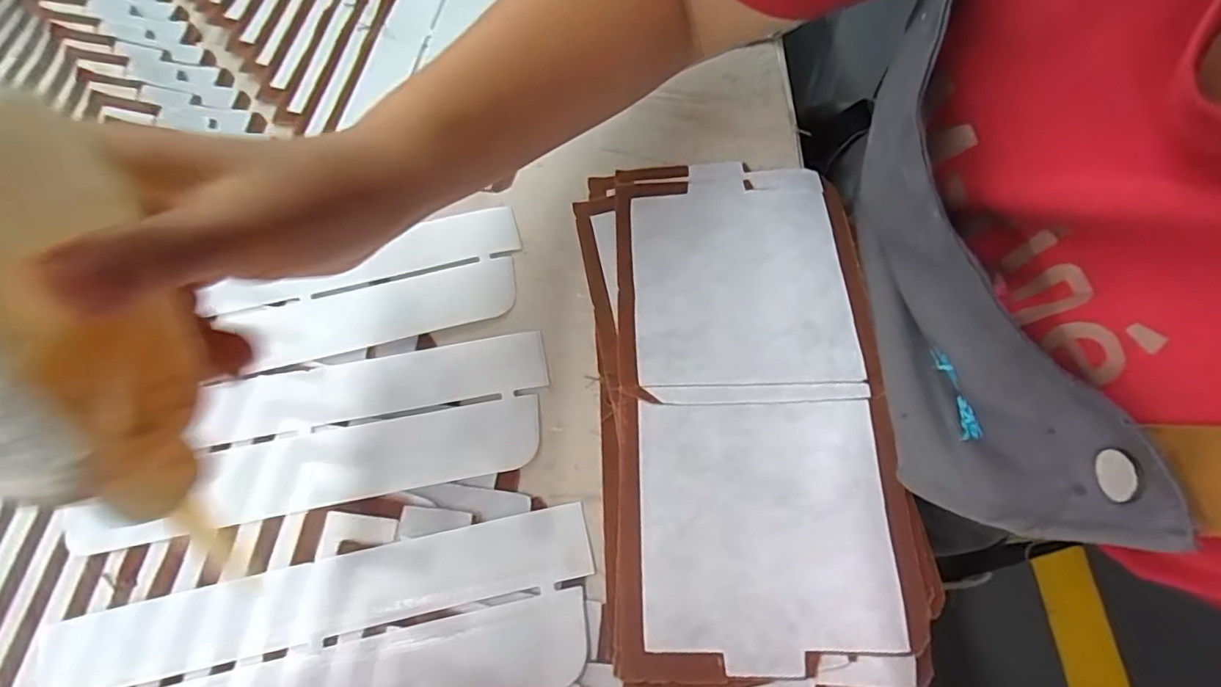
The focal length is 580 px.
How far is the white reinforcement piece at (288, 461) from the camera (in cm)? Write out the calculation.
Edges: (63, 510), (537, 415)
Physical size ≈ 22.7 cm
Apparent size = √((537 - 63)² + (510 - 415)²) = 483 px
Depth = focal length × physical size / apparent size = 580 × 22.7 / 483 = 27.3 cm
